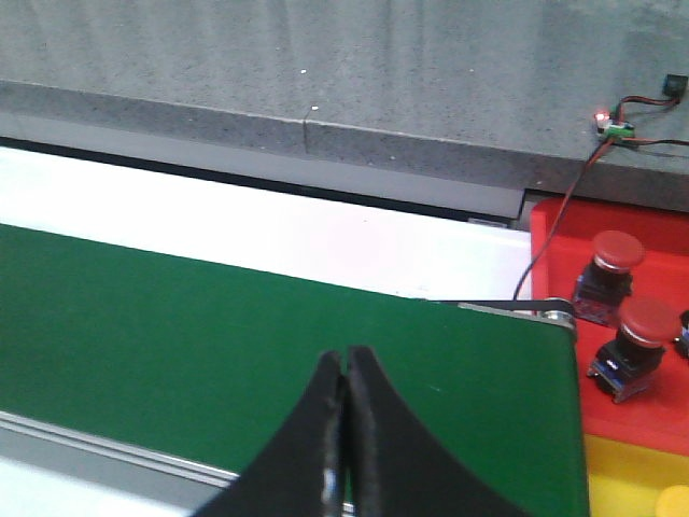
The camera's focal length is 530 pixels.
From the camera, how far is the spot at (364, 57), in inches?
Somewhere near 24.5 inches.
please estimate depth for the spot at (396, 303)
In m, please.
I'd estimate 0.373 meters.
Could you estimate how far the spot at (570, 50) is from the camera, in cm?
Close to 63.7 centimeters.
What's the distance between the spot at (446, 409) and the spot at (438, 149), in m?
Looks like 0.261 meters.
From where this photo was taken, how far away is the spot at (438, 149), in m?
The camera is 0.493 meters from the spot at (438, 149).
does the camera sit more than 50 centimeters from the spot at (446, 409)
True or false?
false
